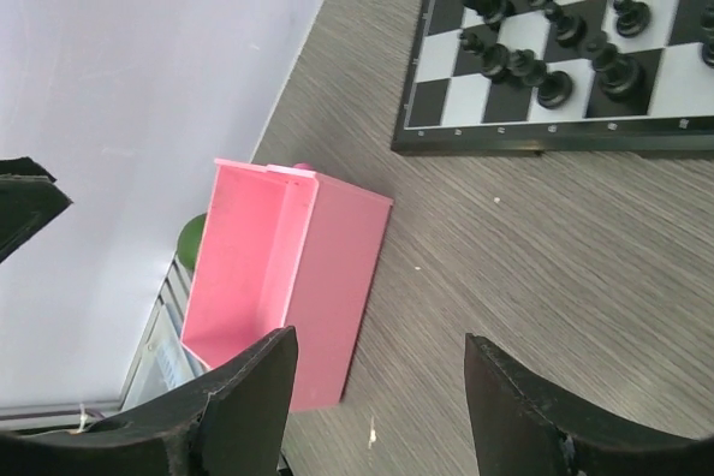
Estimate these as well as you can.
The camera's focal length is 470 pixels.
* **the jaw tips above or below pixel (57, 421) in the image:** Above.
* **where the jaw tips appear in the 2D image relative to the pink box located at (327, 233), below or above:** Below.
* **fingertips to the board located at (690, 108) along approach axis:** 109 millimetres.
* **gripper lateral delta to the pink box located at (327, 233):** 37 millimetres to the left.
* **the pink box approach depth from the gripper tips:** 147 millimetres.
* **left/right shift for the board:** 135 millimetres to the right.
